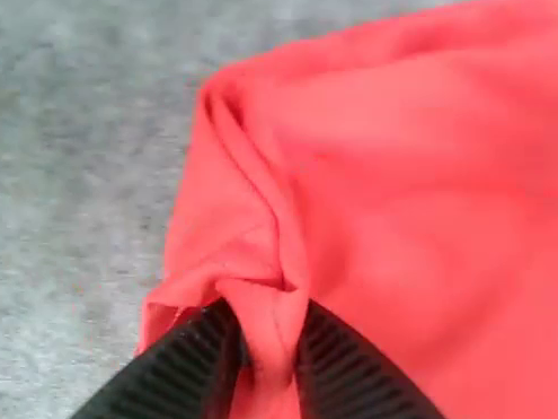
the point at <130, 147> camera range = 13.5 centimetres
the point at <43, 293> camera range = 15.5 centimetres
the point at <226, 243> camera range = 12.9 centimetres
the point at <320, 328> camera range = 11.8 centimetres
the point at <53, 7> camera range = 12.1 centimetres
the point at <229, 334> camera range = 11.3 centimetres
